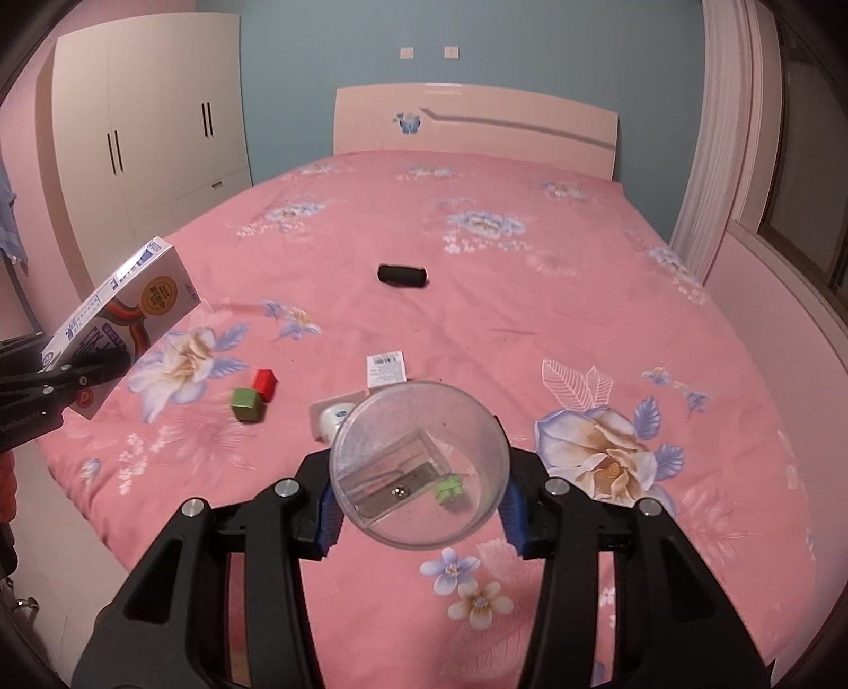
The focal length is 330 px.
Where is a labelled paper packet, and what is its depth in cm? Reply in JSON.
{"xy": [386, 371], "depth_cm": 35.8}
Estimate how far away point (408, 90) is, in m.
1.51
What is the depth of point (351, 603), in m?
0.19
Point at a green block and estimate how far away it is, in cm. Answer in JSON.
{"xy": [247, 404], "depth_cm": 33.9}
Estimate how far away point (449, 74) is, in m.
1.42
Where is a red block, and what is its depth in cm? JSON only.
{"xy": [265, 383], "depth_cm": 37.4}
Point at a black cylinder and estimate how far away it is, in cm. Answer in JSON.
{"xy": [402, 275], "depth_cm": 56.2}
